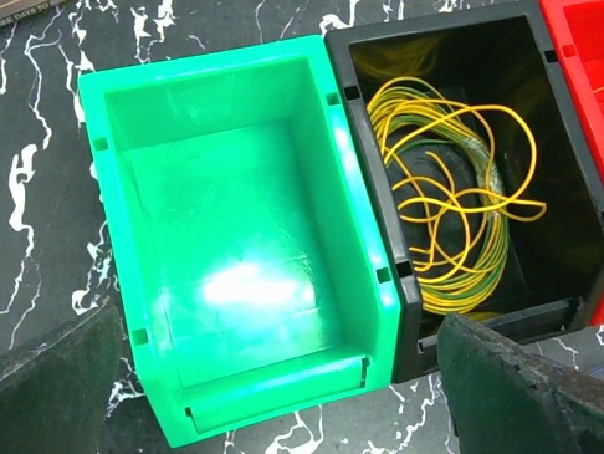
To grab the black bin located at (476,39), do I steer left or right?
I'd say right.
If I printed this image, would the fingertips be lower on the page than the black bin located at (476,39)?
Yes.
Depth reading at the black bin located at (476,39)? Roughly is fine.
Roughly 294 mm.
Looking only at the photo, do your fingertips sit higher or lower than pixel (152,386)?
In the photo, the fingertips appear higher than pixel (152,386).
